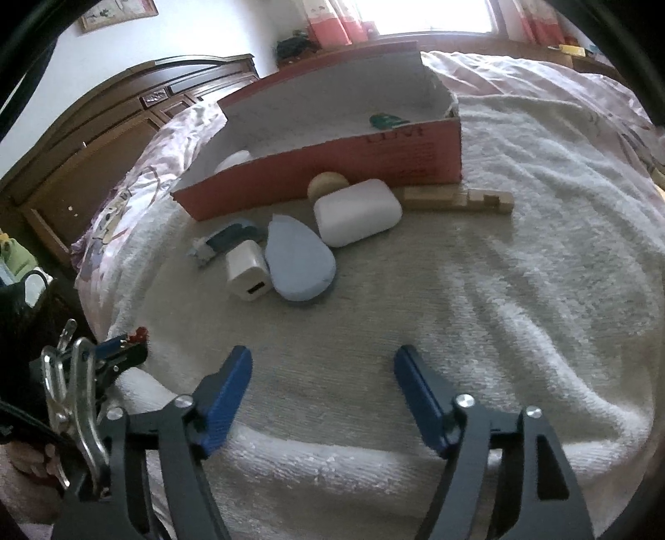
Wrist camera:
Estimate the distance that separates the point at (x=365, y=167) and the point at (x=482, y=297). Measure in inches. Just the number.
4.6
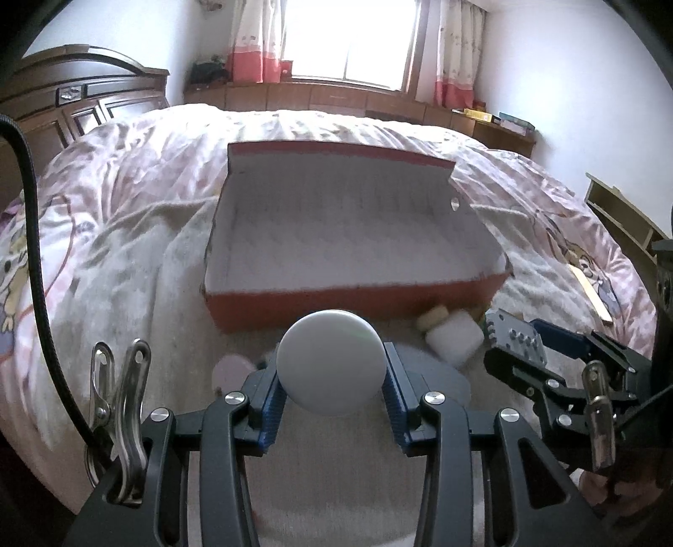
Estimate the distance that separates the point at (x=311, y=424) and the point at (x=374, y=302). Measure in inches. Just the number.
3.9
